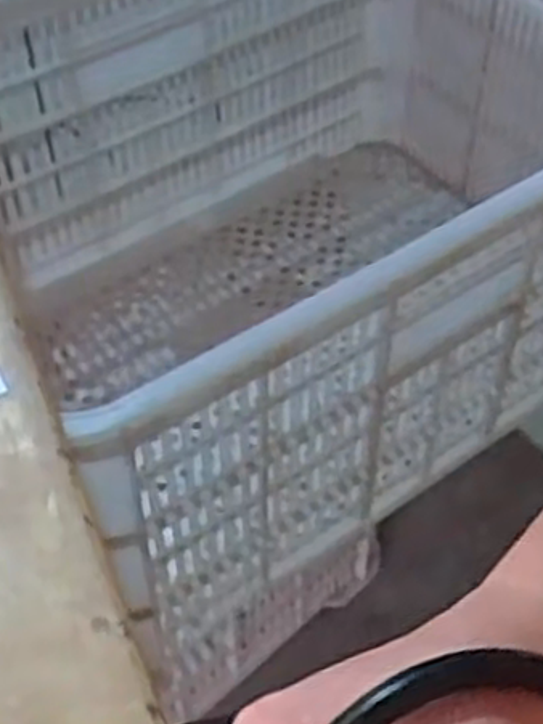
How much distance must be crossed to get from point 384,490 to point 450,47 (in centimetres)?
48.7

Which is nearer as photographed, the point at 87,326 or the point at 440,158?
the point at 87,326

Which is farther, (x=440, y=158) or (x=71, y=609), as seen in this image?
(x=440, y=158)

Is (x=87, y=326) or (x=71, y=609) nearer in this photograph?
(x=71, y=609)

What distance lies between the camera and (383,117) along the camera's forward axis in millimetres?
1190

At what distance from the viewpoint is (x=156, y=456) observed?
2.064ft

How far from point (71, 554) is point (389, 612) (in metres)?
0.865

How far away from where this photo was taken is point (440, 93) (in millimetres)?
1131

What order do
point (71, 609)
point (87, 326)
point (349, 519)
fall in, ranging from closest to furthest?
1. point (71, 609)
2. point (349, 519)
3. point (87, 326)

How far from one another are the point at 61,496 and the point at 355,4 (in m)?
0.783

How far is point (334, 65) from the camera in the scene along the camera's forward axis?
1.109 m

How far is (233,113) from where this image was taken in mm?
1067

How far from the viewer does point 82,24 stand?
900mm

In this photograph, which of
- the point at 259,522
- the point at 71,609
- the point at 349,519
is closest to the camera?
the point at 71,609

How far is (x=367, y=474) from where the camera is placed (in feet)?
2.630

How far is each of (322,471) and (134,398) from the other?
223mm

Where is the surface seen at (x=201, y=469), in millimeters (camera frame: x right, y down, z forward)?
(-42, 66, 672)

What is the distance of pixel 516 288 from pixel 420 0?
0.449 metres

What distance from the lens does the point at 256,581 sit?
0.802 meters

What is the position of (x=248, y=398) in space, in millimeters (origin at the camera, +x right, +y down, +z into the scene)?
(-14, 22, 650)

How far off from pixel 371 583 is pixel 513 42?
0.591 metres

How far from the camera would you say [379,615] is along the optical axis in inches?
47.70

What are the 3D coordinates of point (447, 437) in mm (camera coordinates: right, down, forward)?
(138, 59, 860)
